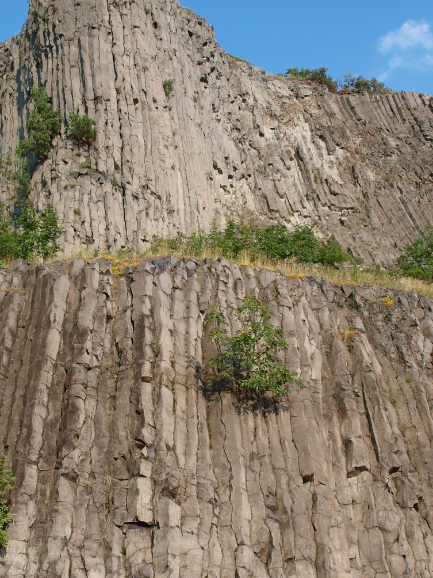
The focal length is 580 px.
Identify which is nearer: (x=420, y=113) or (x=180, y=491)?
(x=180, y=491)

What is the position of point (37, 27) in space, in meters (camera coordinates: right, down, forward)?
(-9.64, -13.93, 31.89)

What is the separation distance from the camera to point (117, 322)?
15.5 metres

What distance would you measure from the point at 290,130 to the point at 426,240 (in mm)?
12735

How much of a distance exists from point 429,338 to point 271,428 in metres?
7.74

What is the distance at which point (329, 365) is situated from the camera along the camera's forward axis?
691 inches

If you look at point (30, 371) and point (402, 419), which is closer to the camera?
point (30, 371)

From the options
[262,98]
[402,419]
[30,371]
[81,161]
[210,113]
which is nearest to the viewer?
[30,371]

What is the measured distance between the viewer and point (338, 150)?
4562 centimetres

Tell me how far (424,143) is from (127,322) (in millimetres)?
38855

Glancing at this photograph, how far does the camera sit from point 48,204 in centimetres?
2418

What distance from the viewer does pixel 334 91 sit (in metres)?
50.3

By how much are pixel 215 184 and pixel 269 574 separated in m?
25.3

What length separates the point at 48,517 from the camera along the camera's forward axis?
1179 cm

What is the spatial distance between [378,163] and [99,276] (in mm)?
34701

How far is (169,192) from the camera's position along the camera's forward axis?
28.1 meters

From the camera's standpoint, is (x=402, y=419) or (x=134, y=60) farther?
(x=134, y=60)

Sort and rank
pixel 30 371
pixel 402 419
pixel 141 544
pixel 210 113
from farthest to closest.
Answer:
1. pixel 210 113
2. pixel 402 419
3. pixel 30 371
4. pixel 141 544

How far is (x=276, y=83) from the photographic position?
4704 centimetres

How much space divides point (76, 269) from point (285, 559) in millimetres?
9398

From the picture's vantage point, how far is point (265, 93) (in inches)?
1777

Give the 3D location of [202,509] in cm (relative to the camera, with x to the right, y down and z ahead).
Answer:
(-32, 497, 1277)

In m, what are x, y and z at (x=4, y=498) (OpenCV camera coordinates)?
(-4.56, 4.52, 11.93)
